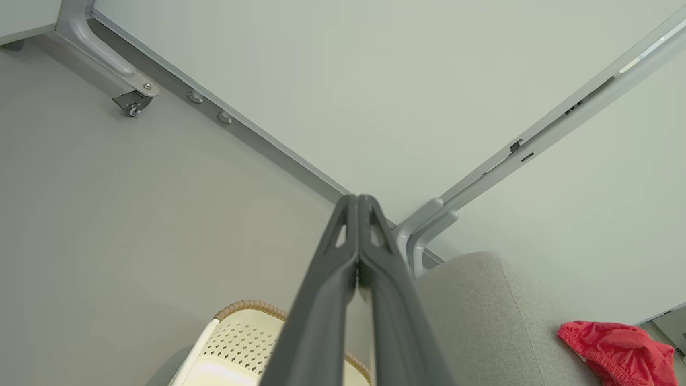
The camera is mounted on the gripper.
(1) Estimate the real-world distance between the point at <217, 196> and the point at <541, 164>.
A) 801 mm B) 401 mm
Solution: A
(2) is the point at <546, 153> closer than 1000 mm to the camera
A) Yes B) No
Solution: A
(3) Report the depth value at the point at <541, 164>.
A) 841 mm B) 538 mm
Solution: A
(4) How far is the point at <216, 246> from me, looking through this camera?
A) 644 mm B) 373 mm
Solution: A
